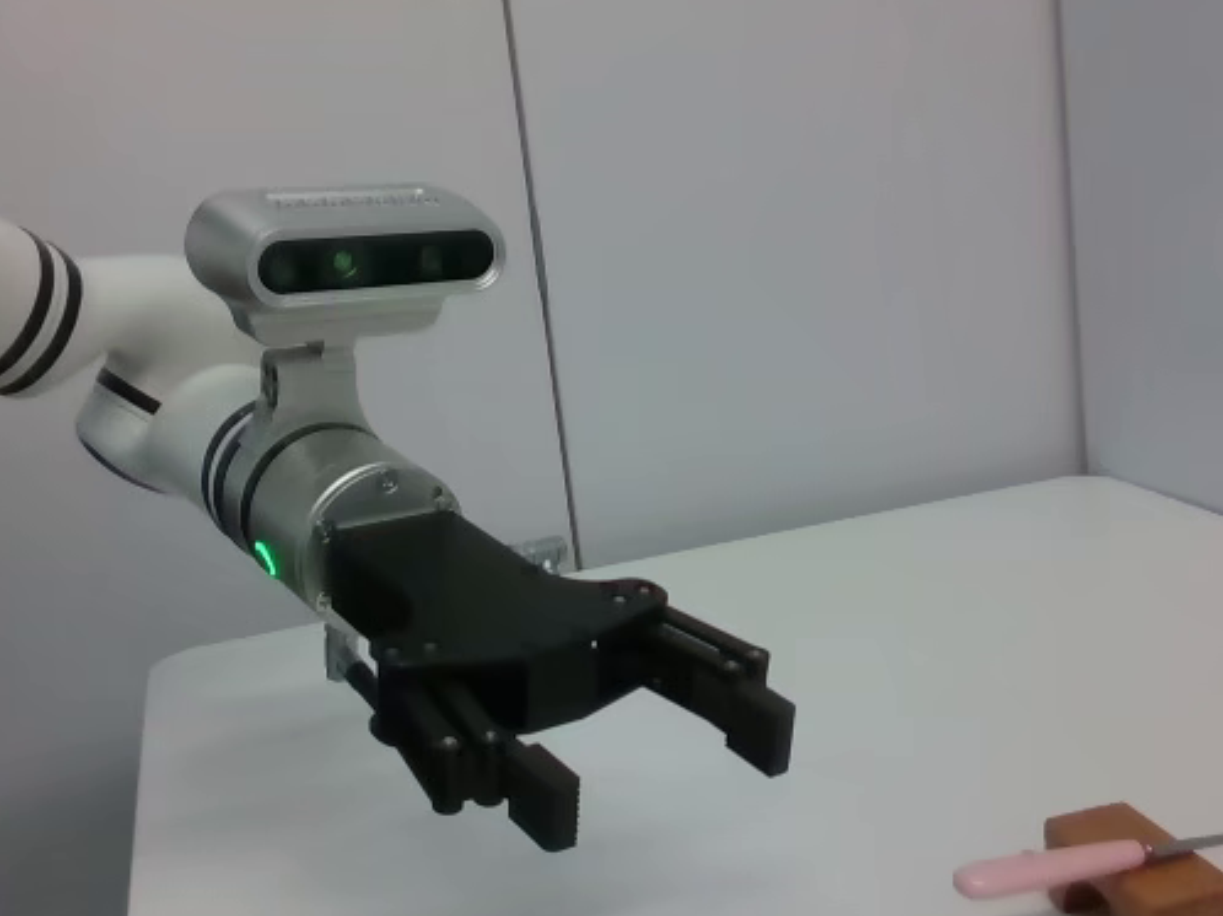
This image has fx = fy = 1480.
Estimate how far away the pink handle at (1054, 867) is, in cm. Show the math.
True span ≈ 5.6 cm
Edge pixels: (956, 883), (1145, 853)
Span in the image = √((1145 − 956)² + (883 − 853)²) = 191 px
Depth = focal length × true span ÷ span in the image = 1480 × 5.6 ÷ 191 = 43.4 cm
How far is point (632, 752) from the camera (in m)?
0.633
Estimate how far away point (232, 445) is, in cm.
51.2
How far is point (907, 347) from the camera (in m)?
0.938
